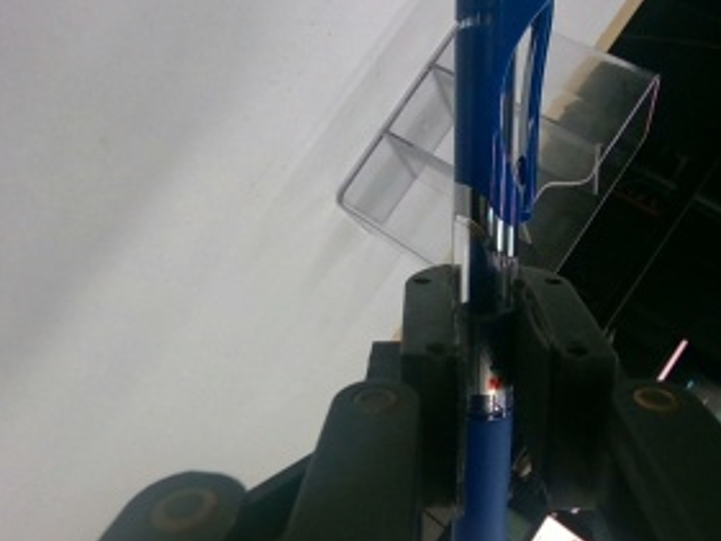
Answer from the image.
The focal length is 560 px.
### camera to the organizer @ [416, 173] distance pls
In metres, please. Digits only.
0.283

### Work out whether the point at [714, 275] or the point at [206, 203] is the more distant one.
point at [714, 275]

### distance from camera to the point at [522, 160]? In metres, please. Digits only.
0.088

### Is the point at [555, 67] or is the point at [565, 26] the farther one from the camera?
point at [565, 26]

